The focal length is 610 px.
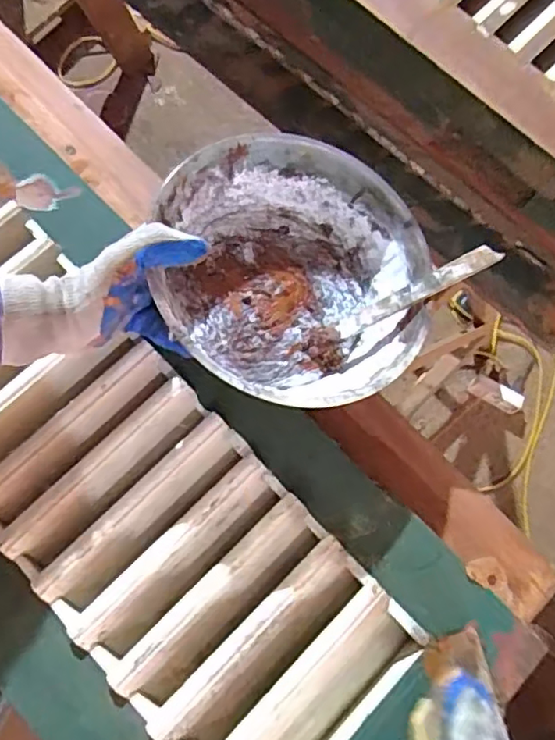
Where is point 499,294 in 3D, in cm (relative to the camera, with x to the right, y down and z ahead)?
(22.7, -7.7, 61.7)

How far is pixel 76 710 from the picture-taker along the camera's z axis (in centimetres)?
42.8

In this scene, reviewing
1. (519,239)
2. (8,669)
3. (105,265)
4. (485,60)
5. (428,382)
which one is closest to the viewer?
(105,265)

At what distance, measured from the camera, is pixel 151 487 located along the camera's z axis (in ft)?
1.479

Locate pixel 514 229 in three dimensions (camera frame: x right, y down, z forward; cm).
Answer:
(22.8, -13.5, 57.8)

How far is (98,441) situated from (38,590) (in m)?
0.108

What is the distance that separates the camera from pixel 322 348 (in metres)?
0.471

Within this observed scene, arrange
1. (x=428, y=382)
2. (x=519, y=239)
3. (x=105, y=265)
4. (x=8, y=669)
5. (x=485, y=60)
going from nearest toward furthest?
(x=105, y=265), (x=8, y=669), (x=485, y=60), (x=519, y=239), (x=428, y=382)

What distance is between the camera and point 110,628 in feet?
1.441

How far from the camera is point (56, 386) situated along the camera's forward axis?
46.9 centimetres

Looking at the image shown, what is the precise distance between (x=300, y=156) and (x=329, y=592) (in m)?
0.329

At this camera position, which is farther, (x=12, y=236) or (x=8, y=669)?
(x=12, y=236)

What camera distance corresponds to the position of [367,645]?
1.487 feet

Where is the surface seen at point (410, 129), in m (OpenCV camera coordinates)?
(0.131, -0.237, 0.582)

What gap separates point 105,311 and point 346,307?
199 millimetres

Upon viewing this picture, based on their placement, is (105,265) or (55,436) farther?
(55,436)

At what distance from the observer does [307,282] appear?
49.1 cm

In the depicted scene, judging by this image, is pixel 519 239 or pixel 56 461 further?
pixel 519 239

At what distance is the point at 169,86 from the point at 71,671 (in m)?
1.325

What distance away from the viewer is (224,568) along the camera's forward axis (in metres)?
0.441

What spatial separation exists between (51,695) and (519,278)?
0.538 metres

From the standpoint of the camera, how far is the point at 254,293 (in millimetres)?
476

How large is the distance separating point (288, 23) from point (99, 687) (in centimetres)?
58.8
